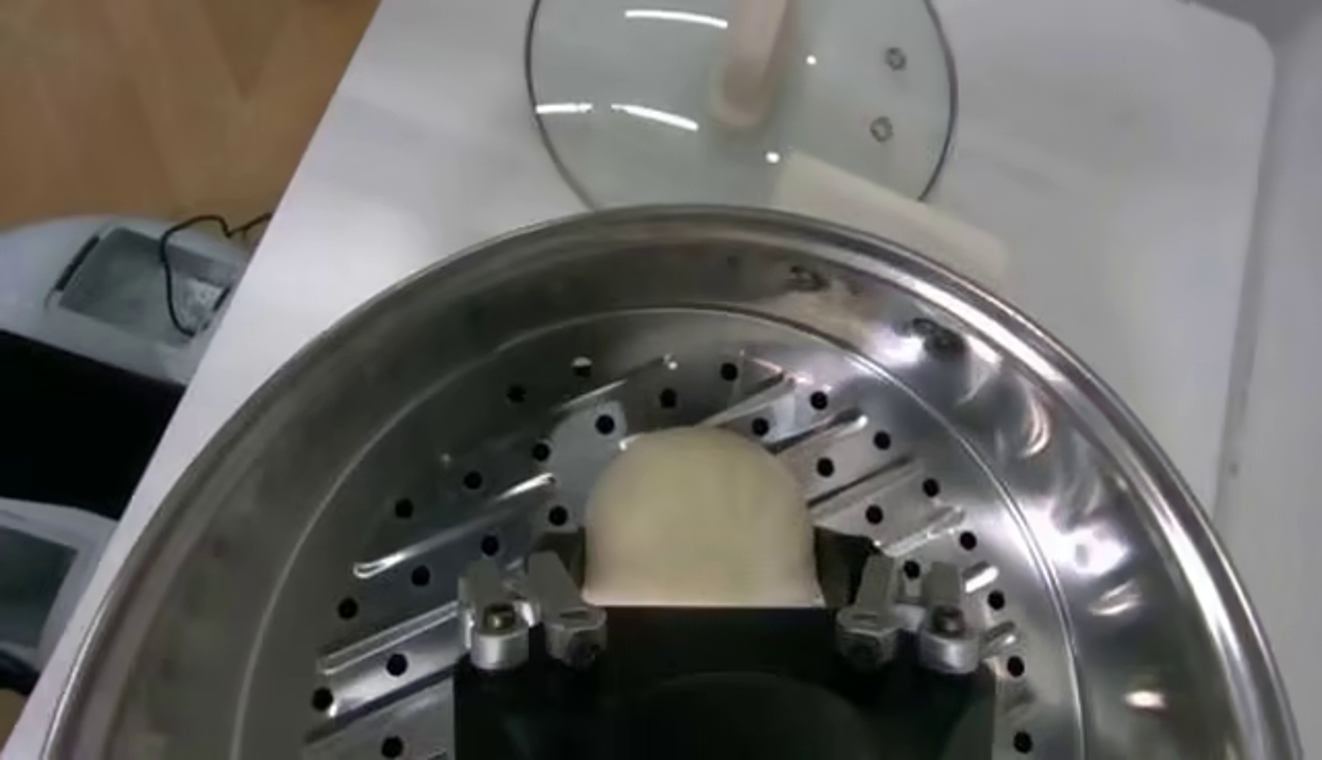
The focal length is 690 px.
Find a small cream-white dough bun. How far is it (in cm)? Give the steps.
Location: (699, 525)
Edges: (585, 517), (808, 517)
Size in the image = 808 - 585 = 223 px
Real size: about 7.6 cm
Depth = focal length * real size / size in the image = 690 * 7.6 / 223 = 23.5 cm
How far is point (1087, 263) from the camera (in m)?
0.443
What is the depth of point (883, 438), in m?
0.248
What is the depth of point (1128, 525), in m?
0.195
